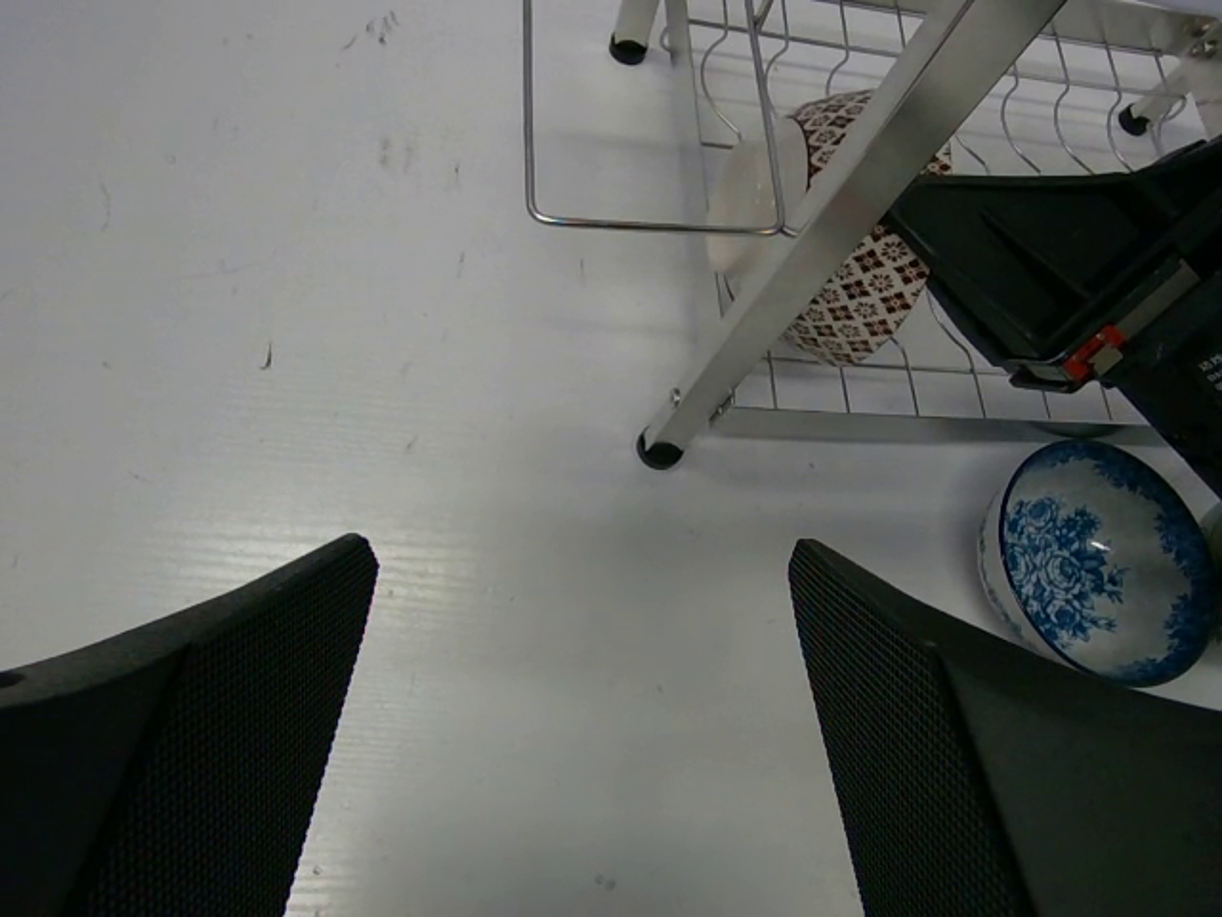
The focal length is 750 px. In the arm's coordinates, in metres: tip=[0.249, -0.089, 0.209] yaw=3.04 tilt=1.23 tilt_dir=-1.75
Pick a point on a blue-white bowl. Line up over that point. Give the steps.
Blue-white bowl: pixel (1096, 572)
Spot straight below the gripper: (496, 647)
Offset right in the picture: about 0.309 m
Offset up in the picture: about 0.047 m
Picture right, in the arm's axes = (cos(yaw), sin(yaw)) = (cos(3.04), sin(3.04)) = (-0.995, 0.101)
Picture up, in the arm's axes = (-sin(yaw), cos(yaw)) = (-0.101, -0.995)
Move = offset right * picture right + offset up * picture up = 0.309 * (-0.995, 0.101) + 0.047 * (-0.101, -0.995) = (-0.312, -0.016) m
New position = tip + move = (0.249, -0.089) + (-0.312, -0.016) = (-0.063, -0.105) m
Length of the move = sqrt((-0.312)^2 + (-0.016)^2) = 0.312 m
Lined up before the move (within 0.02 m)? 0.312 >= 0.02, so no
